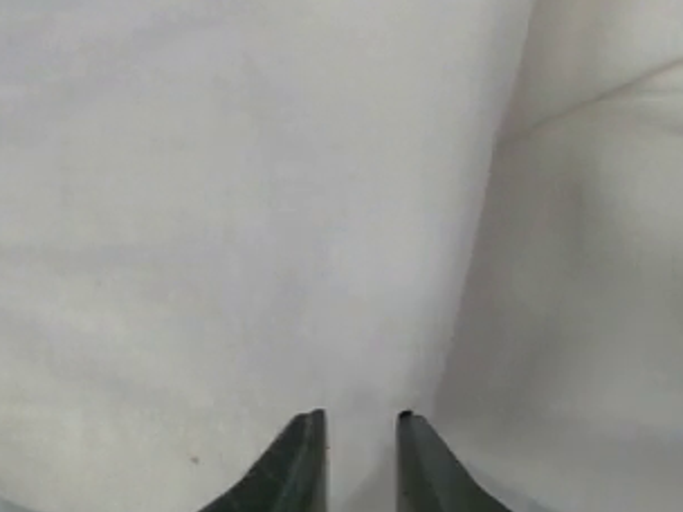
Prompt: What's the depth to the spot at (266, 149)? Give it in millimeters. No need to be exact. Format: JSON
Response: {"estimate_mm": 192}

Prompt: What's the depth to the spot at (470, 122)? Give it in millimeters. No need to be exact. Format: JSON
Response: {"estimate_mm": 172}

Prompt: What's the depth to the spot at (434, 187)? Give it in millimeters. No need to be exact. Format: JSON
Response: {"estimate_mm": 174}

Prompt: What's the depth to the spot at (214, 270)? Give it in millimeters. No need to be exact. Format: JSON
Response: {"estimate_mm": 188}

